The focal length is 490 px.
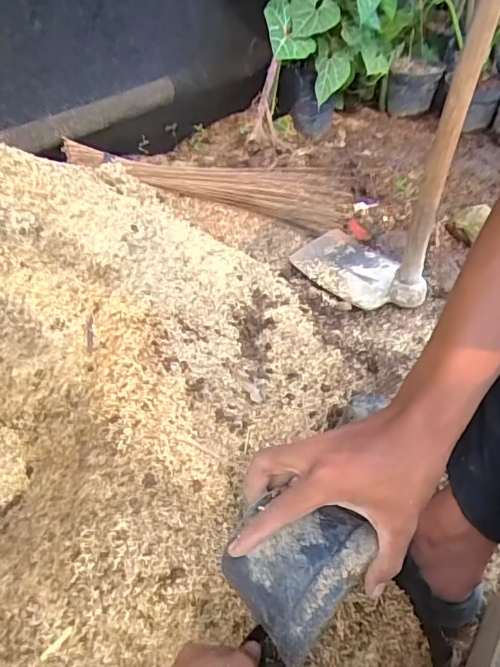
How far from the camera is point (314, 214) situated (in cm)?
115.7

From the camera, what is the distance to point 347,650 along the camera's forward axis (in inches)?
14.12

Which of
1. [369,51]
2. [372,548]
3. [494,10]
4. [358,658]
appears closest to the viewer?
[372,548]

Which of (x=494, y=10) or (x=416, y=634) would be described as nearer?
(x=416, y=634)

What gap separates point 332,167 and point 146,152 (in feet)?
1.722

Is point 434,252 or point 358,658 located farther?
point 434,252

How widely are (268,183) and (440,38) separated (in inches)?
60.69

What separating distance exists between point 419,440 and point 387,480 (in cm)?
3.6

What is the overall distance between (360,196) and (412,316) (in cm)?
48.1

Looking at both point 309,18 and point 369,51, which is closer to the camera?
point 309,18

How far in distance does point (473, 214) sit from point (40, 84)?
93.5 cm

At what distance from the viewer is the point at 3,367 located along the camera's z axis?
762 millimetres

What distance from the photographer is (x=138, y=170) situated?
3.656 ft

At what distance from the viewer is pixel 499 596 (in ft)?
1.711

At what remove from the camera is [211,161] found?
63.40 inches

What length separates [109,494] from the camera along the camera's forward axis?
53.2 cm

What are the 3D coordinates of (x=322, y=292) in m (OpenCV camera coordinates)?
(0.150, -0.079, 1.026)

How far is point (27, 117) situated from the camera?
106.7cm

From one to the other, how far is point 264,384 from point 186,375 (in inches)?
5.57

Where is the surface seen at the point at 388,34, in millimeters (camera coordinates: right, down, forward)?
(478, -1000, 1804)

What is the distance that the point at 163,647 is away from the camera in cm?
46.1

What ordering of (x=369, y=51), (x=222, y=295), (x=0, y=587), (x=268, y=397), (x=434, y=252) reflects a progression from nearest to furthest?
1. (x=0, y=587)
2. (x=268, y=397)
3. (x=222, y=295)
4. (x=434, y=252)
5. (x=369, y=51)

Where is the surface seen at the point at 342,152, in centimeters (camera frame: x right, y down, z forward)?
(28.3, -53.3, 156.0)
